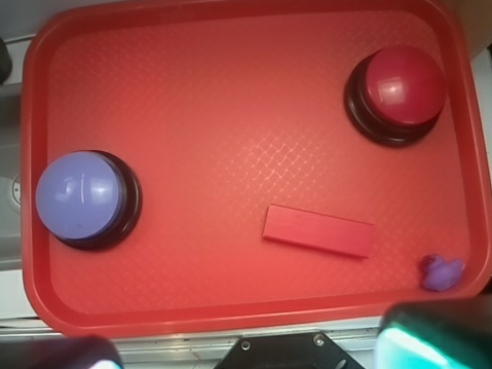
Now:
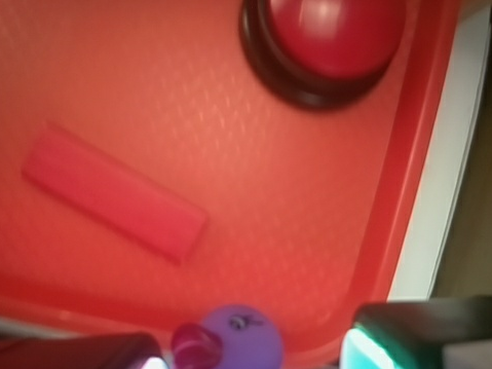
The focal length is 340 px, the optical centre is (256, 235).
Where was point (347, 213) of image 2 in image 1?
[450, 197]
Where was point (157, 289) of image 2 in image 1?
[355, 280]
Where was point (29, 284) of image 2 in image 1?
[281, 300]
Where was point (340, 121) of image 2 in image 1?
[424, 146]
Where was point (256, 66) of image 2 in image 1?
[366, 134]
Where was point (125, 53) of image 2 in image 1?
[293, 153]
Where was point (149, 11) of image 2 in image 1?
[297, 126]
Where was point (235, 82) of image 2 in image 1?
[357, 147]
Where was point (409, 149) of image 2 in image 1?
[472, 146]
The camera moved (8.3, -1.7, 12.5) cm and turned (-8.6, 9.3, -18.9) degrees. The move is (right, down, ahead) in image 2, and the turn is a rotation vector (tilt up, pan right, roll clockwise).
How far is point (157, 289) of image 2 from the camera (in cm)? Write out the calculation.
Same point in image 1: (355, 280)
Lens distortion: small
With the camera's turn undone = (355, 280) rotated by (8.6, -9.3, 18.9) degrees = (287, 248)
Disparity in x = 287 - 157 = 130 px
Pixels from centre = 287 - 256 = 31 px
Depth = (focal length * move right - pixels from centre * move ahead) / disparity = (340 * 8.3 - 31 * 12.5) / 130 = (2822 - 387.5) / 130 = 2434.5 / 130 = 18.7 cm
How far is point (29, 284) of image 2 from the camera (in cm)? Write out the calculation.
Same point in image 1: (281, 300)
Lens distortion: too large to triangulate
Estimated depth ≈ 17.5 cm
